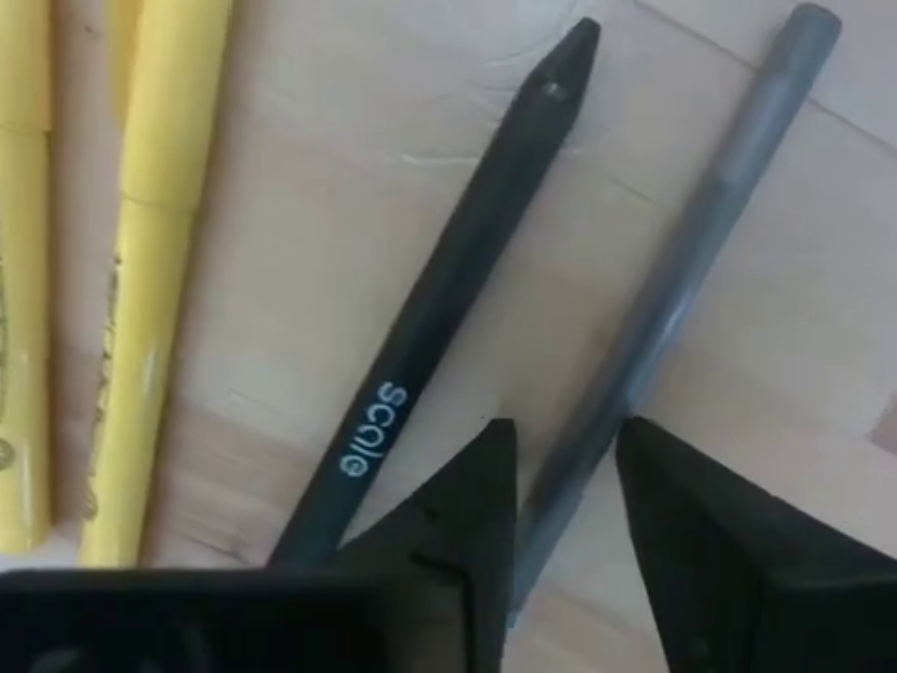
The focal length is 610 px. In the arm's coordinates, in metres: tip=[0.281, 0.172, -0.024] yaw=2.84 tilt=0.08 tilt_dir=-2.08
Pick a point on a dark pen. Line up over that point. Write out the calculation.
Dark pen: pixel (544, 109)
Going straight down, the gripper lands at: (576, 445)
Offset right in the picture ~ -0.007 m
Offset up in the picture ~ 0.055 m
Picture right, in the arm's axes = (cos(yaw), sin(yaw)) = (cos(2.84), sin(2.84)) = (-0.955, 0.297)
Picture up, in the arm's axes = (-sin(yaw), cos(yaw)) = (-0.297, -0.955)
Move = offset right * picture right + offset up * picture up = -0.007 * (-0.955, 0.297) + 0.055 * (-0.297, -0.955) = (-0.010, -0.055) m
Goal = tip + move = (0.281, 0.172) + (-0.010, -0.055) = (0.271, 0.117) m
Length of the move = sqrt((-0.010)**2 + (-0.055)**2) = 0.056 m
Lined up before moving (within 0.02 m)? 0.056 >= 0.02, so no
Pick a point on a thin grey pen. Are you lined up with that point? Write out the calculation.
Thin grey pen: pixel (806, 38)
Going straight down, the gripper lands at: (576, 445)
Offset right in the picture ~ 0.030 m
Offset up in the picture ~ 0.065 m
Picture right, in the arm's axes = (cos(yaw), sin(yaw)) = (cos(2.84), sin(2.84)) = (-0.955, 0.297)
Picture up, in the arm's axes = (-sin(yaw), cos(yaw)) = (-0.297, -0.955)
Move = offset right * picture right + offset up * picture up = 0.030 * (-0.955, 0.297) + 0.065 * (-0.297, -0.955) = (-0.048, -0.053) m
Goal = tip + move = (0.281, 0.172) + (-0.048, -0.053) = (0.233, 0.119) m
Length of the move = sqrt((-0.048)**2 + (-0.053)**2) = 0.072 m
Lined up (within 0.02 m)? 0.072 >= 0.02, so no
